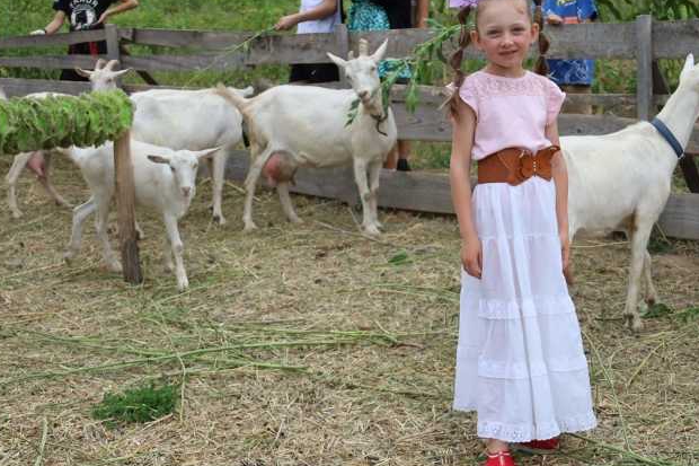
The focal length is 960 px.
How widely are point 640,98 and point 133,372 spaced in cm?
395

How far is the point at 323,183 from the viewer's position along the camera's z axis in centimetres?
898

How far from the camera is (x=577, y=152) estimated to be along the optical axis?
16.7 ft

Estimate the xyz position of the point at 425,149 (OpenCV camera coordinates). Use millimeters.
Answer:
(799, -876, 10057)

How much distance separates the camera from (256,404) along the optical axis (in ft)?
14.4

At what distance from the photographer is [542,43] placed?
3713 mm

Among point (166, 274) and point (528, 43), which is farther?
point (166, 274)

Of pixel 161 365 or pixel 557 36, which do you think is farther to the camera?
pixel 557 36

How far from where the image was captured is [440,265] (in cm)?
662

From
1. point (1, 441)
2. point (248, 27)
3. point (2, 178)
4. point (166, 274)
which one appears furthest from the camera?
point (248, 27)

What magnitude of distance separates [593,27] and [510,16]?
3.64 metres

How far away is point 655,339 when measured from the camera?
505 centimetres

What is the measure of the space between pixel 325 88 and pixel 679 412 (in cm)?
496

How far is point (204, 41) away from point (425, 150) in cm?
251

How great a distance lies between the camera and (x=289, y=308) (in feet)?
19.3

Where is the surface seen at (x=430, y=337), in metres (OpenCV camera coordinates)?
(0.44, 0.57, 5.26)

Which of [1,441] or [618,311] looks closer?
[1,441]

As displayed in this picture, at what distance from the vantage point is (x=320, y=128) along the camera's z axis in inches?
313

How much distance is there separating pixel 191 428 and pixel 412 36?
4.49 metres

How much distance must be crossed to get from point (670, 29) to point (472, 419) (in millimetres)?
3567

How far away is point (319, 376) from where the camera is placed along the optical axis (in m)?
4.72

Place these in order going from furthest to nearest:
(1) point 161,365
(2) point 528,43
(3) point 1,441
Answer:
(1) point 161,365 > (3) point 1,441 > (2) point 528,43

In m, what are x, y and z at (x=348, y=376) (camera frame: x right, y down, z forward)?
(0.00, 0.70, 4.72)
